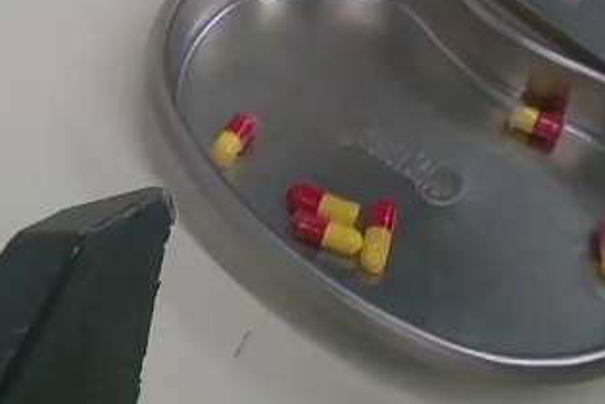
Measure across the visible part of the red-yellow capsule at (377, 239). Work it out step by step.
Real span ≈ 2.2 cm
Endpoints: (371, 274), (384, 200)
Span in pixels = √((384 − 371)² + (274 − 200)²) = 75 px
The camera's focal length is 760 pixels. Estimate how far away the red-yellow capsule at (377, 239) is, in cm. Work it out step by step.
Distance = focal length × real span ÷ span in pixels = 760 × 2.2 ÷ 75 = 22.3 cm
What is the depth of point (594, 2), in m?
0.289
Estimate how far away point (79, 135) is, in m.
0.223
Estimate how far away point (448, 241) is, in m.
0.219
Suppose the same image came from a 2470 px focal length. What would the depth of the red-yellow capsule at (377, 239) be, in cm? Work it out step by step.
Distance = focal length × real span ÷ span in pixels = 2470 × 2.2 ÷ 75 = 72.5 cm
